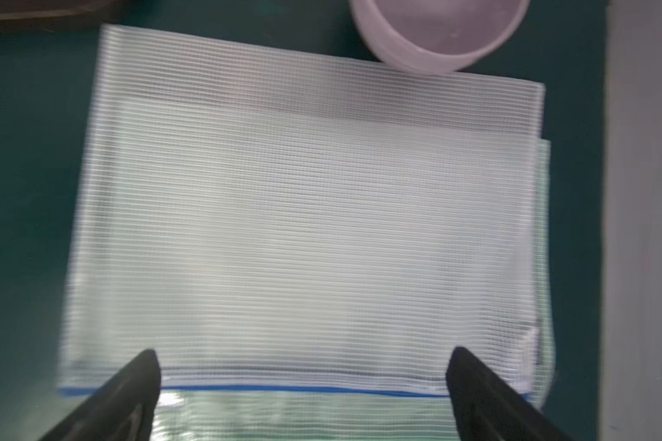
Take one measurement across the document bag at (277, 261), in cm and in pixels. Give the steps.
Real span: about 39.1 cm
Edges: (73, 234), (550, 299)
Apparent span = sqrt((550 - 73)^2 + (299 - 234)^2) = 481 px
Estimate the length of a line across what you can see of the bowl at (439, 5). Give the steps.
Real span: about 11.1 cm
Edges: (351, 10), (527, 10)
Apparent span = 527 - 351 = 176 px
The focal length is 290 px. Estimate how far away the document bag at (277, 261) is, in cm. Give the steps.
Depth = focal length * real span / apparent span = 290 * 39.1 / 481 = 23.6 cm
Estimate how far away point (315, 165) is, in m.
0.239
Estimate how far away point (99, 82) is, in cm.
22.8
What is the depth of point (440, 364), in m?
0.239
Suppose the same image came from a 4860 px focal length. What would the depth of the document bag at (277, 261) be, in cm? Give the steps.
Depth = focal length * real span / apparent span = 4860 * 39.1 / 481 = 395.1 cm
